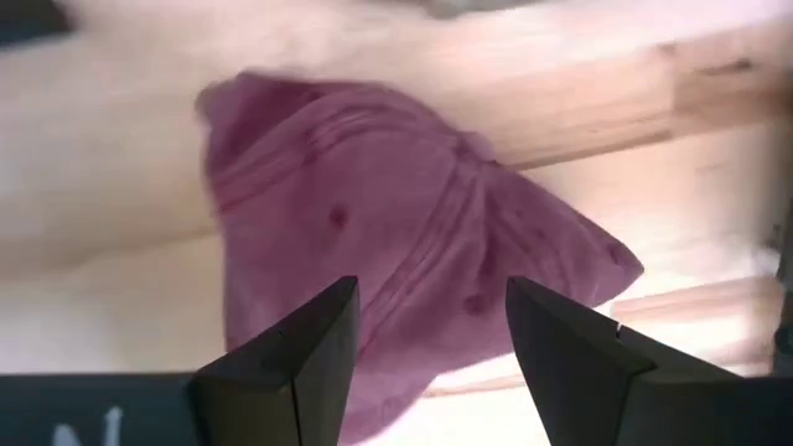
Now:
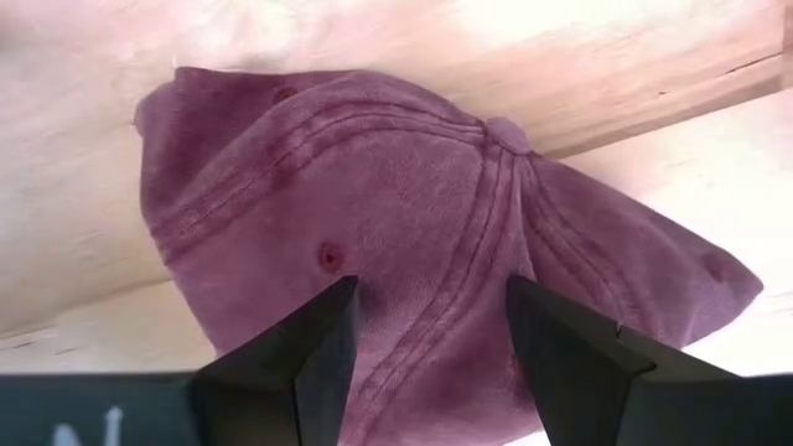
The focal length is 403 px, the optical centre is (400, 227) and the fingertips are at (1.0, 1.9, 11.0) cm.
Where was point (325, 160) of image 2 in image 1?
[342, 147]
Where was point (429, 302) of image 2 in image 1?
[405, 258]
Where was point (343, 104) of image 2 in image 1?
[360, 107]
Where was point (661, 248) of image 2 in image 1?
[582, 238]
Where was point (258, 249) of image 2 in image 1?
[287, 206]
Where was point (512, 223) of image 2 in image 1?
[473, 206]
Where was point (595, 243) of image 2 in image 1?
[539, 230]
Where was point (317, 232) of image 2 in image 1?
[331, 198]
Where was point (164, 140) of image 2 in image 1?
[225, 121]
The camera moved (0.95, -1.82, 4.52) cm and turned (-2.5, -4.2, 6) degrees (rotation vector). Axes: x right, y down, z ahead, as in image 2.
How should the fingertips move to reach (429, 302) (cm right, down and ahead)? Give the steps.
Match in image 1: (405, 258)
Lens distortion: small
With the camera's turn undone = (405, 258) rotated by (2.5, 4.2, -6) degrees = (437, 238)
Disparity in y = 238 - 302 = -64 px
Pixels from centre = 238 - 227 = 11 px
Depth = (focal length * move down - pixels from centre * move ahead) / disparity = (403 * (-1.82) - 11 * 4.52) / (-64) = (-733.46 - 49.72) / (-64) = -783.18 / (-64) = 12.2 cm
Right of the camera = (x - centre x) * depth / focal length = (429 - 400) * 12.2 / 403 = 0.9 cm
Down from the camera = (y - centre y) * depth / focal length = (302 - 227) * 12.2 / 403 = 2.3 cm
Offset = (right, down, depth) - fingertips = (0.9, 2.3, 12.2) - (1.0, 1.9, 11.0) = (-0.1, 0.4, 1.2) cm
Is that point where the fingertips would close? maybe
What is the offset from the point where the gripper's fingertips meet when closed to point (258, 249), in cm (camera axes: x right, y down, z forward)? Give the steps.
Match in image 1: (287, 206)
Lens distortion: small
With the camera's turn undone = (287, 206) rotated by (2.5, 4.2, -6) degrees = (316, 199)
Disparity in x = 316 - 258 = 58 px
Pixels from centre = 316 - 400 = -84 px
Depth = (focal length * move right - pixels from centre * move ahead) / disparity = (403 * 0.95 - (-84) * 4.52) / 58 = (382.85 - (-379.68)) / 58 = 762.53 / 58 = 13.1 cm
Right of the camera = (x - centre x) * depth / focal length = (258 - 400) * 13.1 / 403 = -4.6 cm
Down from the camera = (y - centre y) * depth / focal length = (249 - 227) * 13.1 / 403 = 0.7 cm
Offset = (right, down, depth) - fingertips = (-4.6, 0.7, 13.1) - (1.0, 1.9, 11.0) = (-5.6, -1.2, 2.1) cm
Is that point where the fingertips would close? no
